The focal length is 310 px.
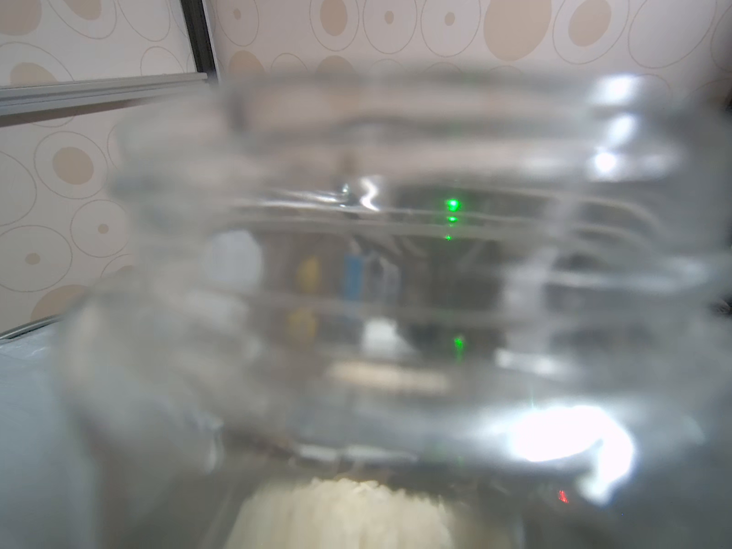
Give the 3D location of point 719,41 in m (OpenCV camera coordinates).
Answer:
(0.545, -0.336, 0.435)

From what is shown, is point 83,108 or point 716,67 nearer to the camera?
point 716,67

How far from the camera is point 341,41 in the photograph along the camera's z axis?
621 mm

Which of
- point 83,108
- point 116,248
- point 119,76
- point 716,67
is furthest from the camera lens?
point 116,248

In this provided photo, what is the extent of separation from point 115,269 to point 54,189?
17.0 cm

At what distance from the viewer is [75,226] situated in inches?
23.05

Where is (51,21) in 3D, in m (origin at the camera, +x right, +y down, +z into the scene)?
(-0.482, -0.365, 0.502)

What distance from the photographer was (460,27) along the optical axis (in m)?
0.539

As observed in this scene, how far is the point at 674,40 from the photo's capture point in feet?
1.482

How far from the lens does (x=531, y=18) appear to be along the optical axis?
19.64 inches

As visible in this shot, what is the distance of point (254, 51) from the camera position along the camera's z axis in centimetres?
69.5

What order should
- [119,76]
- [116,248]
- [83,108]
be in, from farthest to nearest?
[116,248]
[119,76]
[83,108]

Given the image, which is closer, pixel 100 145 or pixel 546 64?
pixel 546 64

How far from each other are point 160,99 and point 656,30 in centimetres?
89.2

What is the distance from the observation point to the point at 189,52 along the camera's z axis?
0.712m

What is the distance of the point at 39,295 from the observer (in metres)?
0.558

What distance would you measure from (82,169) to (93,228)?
99 millimetres

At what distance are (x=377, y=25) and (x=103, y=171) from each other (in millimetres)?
580

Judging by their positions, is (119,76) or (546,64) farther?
(119,76)

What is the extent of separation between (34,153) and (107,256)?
0.197 m

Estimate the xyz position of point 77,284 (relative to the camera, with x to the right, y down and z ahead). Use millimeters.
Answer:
(-536, 18, 606)

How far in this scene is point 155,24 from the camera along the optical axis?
0.635 m

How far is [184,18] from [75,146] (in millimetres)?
353
